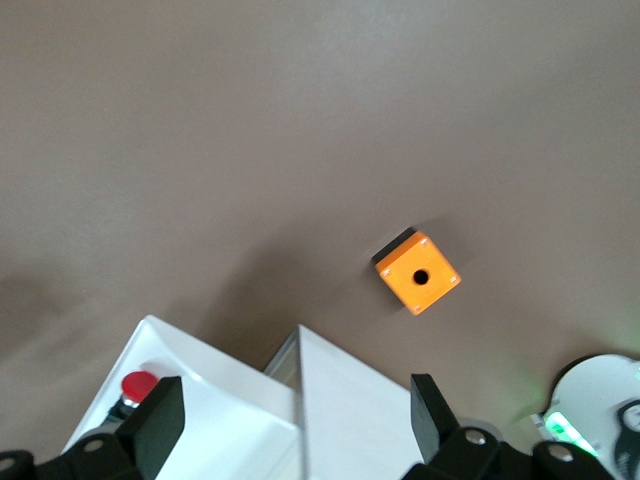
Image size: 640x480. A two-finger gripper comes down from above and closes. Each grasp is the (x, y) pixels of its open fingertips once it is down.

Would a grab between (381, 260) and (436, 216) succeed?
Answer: No

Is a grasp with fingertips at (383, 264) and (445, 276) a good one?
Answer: No

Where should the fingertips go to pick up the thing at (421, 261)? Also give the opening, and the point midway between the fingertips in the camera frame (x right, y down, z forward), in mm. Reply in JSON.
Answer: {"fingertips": [[387, 290], [441, 247]], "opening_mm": 90, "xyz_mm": [120, 36, 510]}

